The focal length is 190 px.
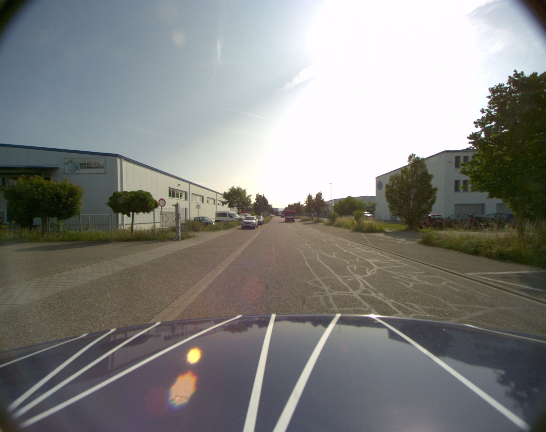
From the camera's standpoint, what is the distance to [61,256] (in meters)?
8.05

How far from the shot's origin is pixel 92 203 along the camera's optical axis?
19.1m

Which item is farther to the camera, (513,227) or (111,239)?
(111,239)

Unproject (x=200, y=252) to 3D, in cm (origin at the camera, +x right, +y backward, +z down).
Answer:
(-331, -866, 155)

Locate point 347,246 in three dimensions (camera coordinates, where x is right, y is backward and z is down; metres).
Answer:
(4.05, -10.52, 1.57)

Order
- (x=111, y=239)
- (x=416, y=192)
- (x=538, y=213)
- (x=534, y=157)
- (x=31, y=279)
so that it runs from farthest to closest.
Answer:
(x=416, y=192) → (x=111, y=239) → (x=538, y=213) → (x=534, y=157) → (x=31, y=279)

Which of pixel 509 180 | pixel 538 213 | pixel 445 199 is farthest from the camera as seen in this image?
pixel 445 199

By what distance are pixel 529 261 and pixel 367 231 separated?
10.6 metres

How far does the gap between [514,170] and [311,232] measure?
44.4ft

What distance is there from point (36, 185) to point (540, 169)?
22714 mm

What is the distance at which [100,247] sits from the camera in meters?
10.1

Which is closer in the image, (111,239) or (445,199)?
(111,239)

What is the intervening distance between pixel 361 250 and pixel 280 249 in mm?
4032

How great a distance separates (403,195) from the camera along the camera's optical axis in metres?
16.8

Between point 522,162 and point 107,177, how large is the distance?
27.5 meters

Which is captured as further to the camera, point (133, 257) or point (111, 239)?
point (111, 239)

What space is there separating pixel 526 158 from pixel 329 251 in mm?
7713

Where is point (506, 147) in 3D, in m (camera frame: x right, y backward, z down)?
(8.04, -6.64, -2.43)

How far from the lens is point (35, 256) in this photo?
26.5ft

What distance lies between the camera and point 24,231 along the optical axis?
1408 cm

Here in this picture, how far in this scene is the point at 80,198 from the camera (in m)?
13.1

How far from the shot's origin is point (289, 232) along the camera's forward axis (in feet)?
63.1

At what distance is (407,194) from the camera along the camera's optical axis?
16408 mm
